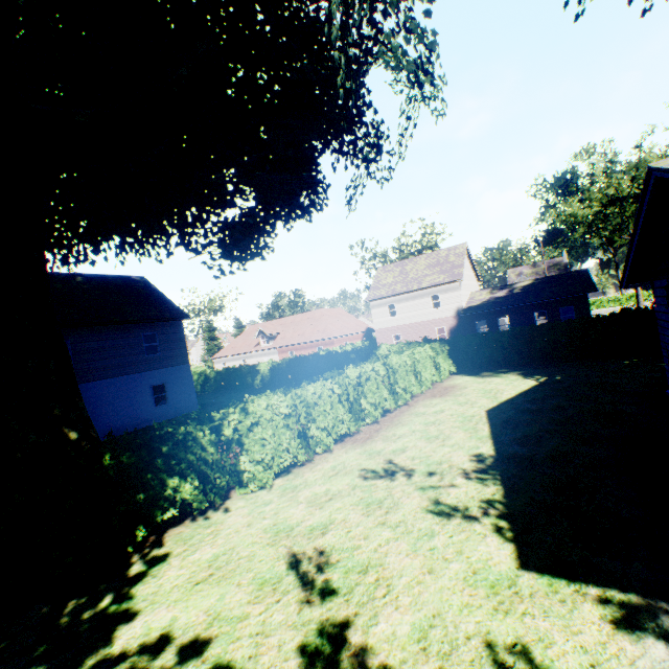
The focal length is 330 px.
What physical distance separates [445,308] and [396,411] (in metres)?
22.9

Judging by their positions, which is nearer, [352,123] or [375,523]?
[375,523]

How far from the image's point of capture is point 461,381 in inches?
719

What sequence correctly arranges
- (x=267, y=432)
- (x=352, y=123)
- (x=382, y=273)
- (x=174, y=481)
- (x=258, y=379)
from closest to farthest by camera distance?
(x=174, y=481)
(x=267, y=432)
(x=352, y=123)
(x=258, y=379)
(x=382, y=273)

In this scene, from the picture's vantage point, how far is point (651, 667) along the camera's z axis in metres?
3.23

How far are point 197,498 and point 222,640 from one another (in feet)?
12.4

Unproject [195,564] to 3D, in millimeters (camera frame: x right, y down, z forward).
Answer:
(-2539, 4226, 6133)

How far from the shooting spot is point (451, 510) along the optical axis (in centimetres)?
640

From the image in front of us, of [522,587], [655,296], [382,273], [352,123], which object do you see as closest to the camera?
[522,587]

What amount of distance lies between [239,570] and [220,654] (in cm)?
157

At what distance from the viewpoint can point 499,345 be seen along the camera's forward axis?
1945 centimetres

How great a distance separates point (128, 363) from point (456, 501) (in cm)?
2146

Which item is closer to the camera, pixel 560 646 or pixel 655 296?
pixel 560 646

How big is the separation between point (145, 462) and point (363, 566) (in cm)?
510

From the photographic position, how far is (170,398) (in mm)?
23266

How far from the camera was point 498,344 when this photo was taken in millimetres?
19484

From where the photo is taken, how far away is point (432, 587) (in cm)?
465

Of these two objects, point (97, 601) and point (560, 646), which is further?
point (97, 601)

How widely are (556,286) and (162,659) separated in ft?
116

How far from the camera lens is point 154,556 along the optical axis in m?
6.65

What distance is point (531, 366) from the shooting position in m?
18.8

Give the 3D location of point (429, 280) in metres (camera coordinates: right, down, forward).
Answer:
(10.14, -5.77, 35.84)

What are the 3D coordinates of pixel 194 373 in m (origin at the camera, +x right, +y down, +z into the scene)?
(-15.18, 4.26, 36.38)
